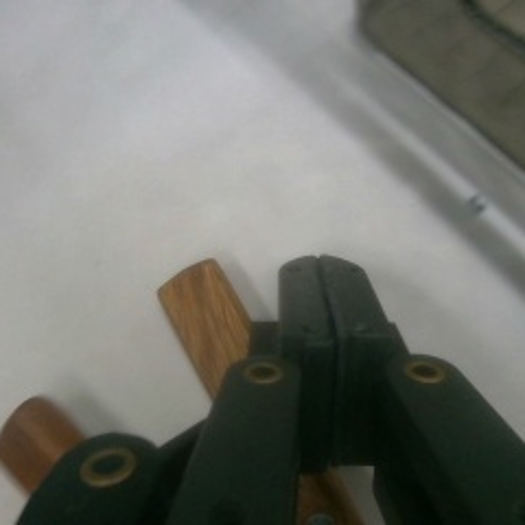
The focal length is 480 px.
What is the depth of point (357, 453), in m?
0.078
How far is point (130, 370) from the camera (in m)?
0.115
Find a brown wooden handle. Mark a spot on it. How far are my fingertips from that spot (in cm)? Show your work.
Where the fingertips would meet: at (312, 299), depth ≈ 11.2 cm
Brown wooden handle: at (38, 436), depth ≈ 10.1 cm
Ahead = object depth − fingertip depth = 10.1 − 11.2 = -1.1 cm
Right of the fingertips ≈ -6.0 cm
Down from the fingertips ≈ 2.9 cm
Straight-line distance = √(ahead² + right² + down²) = √((-1.1)² + (-6.0)² + 2.9²) = 6.8 cm
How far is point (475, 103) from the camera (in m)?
0.114
